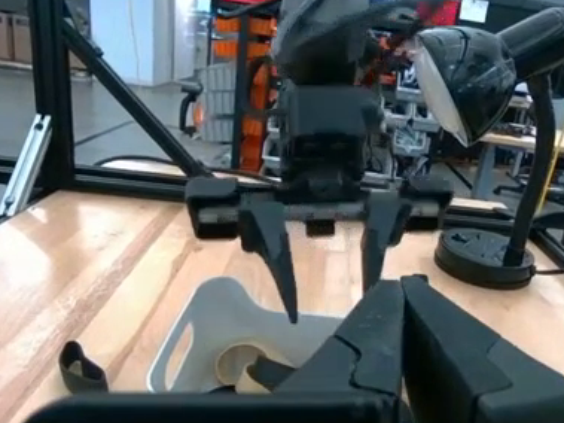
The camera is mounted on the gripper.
Is it more than 100cm from the camera to the surface at (530, 73)? True or false?
false
How much more depth does the surface at (444, 42) have than the surface at (366, 323)?
37.4cm
Tell me the depth offset from the surface at (48, 292) to the surface at (61, 103).
22.4cm
Give me the range from the camera to the surface at (133, 313).
45.3cm
The surface at (158, 322) — depth?
44.3cm
Compute the norm of the vector from the surface at (133, 313) to the surface at (158, 322).
2.7cm
